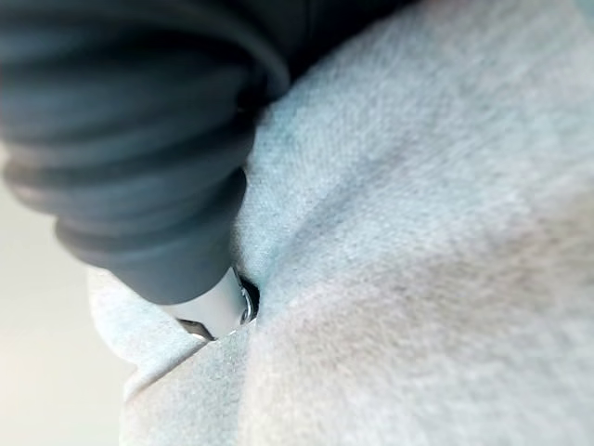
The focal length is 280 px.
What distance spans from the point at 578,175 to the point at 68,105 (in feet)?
0.557

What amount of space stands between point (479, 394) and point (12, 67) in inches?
6.70

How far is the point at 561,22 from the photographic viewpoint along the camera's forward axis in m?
0.087

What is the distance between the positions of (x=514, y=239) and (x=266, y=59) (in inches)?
3.82

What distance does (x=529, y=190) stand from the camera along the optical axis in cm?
9.2

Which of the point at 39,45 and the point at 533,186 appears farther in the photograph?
the point at 533,186

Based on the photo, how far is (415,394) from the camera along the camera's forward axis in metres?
0.100

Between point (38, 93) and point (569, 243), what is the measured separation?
0.574 ft

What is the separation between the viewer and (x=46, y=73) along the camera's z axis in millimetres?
89

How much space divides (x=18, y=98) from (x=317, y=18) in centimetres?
10.6

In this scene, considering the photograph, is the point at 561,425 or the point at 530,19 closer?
the point at 561,425

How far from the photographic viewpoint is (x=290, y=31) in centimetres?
7.4

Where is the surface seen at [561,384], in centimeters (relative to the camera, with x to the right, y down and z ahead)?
(7.0, 3.9, 7.1)

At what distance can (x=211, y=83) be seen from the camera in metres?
0.099

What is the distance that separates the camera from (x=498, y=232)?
0.097 metres

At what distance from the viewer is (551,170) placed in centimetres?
8.8

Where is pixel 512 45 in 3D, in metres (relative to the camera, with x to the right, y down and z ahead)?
(0.078, -0.066, 0.097)

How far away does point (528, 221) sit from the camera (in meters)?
0.091

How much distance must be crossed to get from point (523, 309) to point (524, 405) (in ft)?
0.086

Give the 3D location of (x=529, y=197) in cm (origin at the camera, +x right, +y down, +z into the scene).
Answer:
(7.8, -1.2, 9.2)
